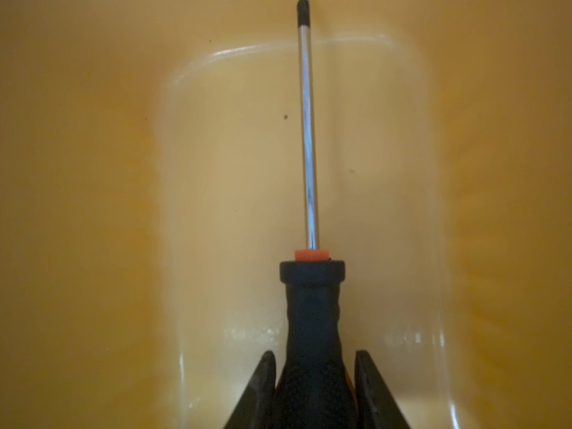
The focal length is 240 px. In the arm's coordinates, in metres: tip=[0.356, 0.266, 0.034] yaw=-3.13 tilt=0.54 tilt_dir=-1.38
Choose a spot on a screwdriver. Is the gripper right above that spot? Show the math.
Screwdriver: at (311, 316)
Spot straight below the gripper: (314, 362)
Error right in the picture ≈ 0.000 m
Error up in the picture ≈ 0.021 m
Picture right, in the arm's axes = (cos(yaw), sin(yaw)) = (cos(-3.13), sin(-3.13)) = (-1.000, -0.012)
Picture up, in the arm's axes = (-sin(yaw), cos(yaw)) = (0.012, -1.000)
Move = error right · picture right + error up · picture up = 0.000 · (-1.000, -0.012) + 0.021 · (0.012, -1.000) = (0.000, -0.021) m
Target = tip + move = (0.356, 0.266) + (0.000, -0.021) = (0.356, 0.245) m
Distance to move = √(0.000² + (-0.021)²) = 0.021 m
Lined up (within 0.02 m)? 0.021 ≥ 0.02, so no
